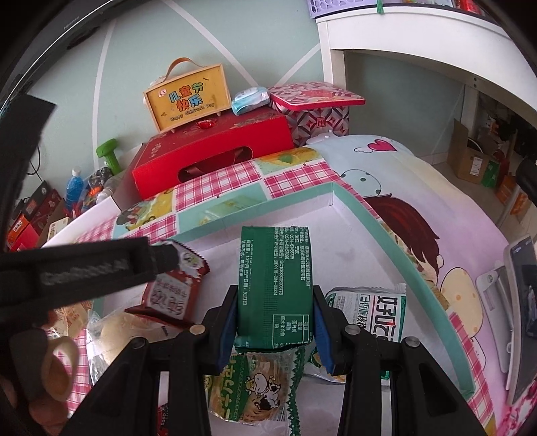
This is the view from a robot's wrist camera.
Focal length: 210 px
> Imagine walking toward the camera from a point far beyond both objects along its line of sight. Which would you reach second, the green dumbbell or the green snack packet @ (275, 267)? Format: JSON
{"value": "the green snack packet"}
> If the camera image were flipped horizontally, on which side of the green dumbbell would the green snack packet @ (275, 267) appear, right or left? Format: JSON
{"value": "left"}
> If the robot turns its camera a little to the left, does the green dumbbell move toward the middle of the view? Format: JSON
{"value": "yes"}
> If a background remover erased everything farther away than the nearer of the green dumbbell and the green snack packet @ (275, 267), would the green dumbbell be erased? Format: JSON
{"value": "yes"}
